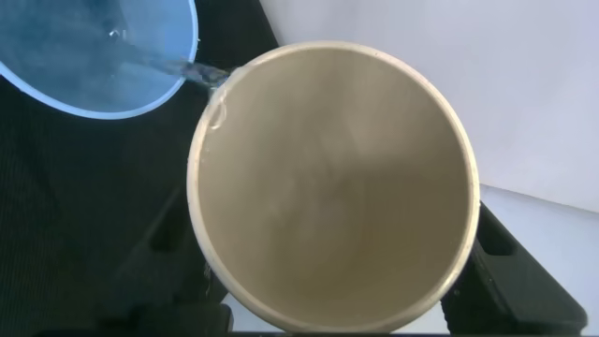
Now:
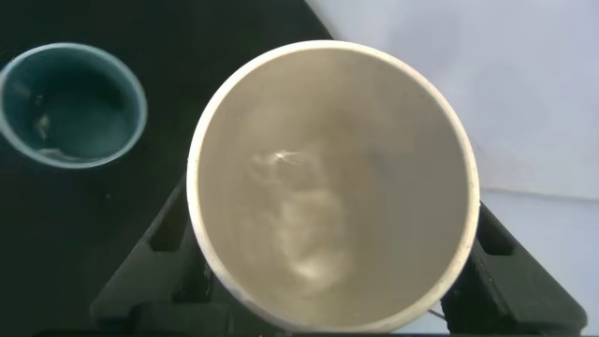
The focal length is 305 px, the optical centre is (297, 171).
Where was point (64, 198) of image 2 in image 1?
out of view
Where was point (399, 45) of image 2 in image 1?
out of view
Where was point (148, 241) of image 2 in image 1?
on the gripper
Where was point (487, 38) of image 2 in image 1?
out of view
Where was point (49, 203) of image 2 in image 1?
out of view
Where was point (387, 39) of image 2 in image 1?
out of view
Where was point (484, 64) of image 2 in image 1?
out of view
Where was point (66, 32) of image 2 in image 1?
out of view
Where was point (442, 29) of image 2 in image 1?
out of view
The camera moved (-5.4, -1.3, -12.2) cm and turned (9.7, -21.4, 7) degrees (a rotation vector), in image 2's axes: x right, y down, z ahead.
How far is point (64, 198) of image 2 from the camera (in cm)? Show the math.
Match in image 1: out of view, so can't triangulate
Estimated depth ≈ 25.6 cm
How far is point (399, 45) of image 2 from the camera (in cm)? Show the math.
Match in image 1: out of view, so can't triangulate
Estimated depth ≈ 38.2 cm
